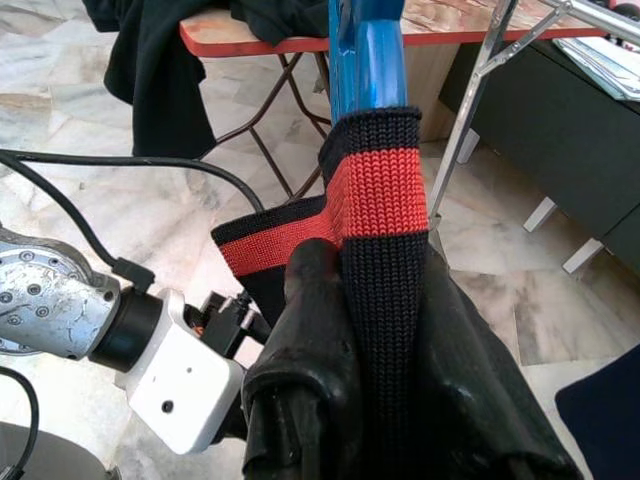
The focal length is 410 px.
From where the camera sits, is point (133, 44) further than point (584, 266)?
No

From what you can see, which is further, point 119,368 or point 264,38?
point 264,38

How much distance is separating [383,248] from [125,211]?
1.260 meters

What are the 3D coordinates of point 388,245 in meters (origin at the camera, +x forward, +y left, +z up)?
(0.062, -0.010, -0.002)

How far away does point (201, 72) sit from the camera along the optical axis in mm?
752

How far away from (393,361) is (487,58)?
2.734 ft

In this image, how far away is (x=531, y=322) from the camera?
3.805 feet

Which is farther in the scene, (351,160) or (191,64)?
(191,64)

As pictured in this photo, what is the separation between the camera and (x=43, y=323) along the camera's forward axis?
23.3cm

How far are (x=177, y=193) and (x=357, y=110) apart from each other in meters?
1.285

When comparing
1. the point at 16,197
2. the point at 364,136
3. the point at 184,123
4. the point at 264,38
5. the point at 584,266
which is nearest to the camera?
the point at 364,136

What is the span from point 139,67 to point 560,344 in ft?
4.030

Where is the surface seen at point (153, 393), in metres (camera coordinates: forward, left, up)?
(0.228, 0.096, -0.090)

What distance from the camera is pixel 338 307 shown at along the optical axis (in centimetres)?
6.5

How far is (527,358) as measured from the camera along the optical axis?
107.9 cm

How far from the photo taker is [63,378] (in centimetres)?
86.3

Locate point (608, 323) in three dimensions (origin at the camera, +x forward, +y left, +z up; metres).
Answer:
(1.213, -0.869, -0.268)

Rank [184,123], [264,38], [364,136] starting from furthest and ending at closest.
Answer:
[184,123]
[264,38]
[364,136]

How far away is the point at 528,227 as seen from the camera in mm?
1392

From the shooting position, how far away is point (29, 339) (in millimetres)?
235

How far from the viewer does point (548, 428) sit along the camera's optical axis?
0.198 ft

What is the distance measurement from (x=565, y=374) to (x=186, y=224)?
113.2cm

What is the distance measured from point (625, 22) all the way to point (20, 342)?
29.39 inches
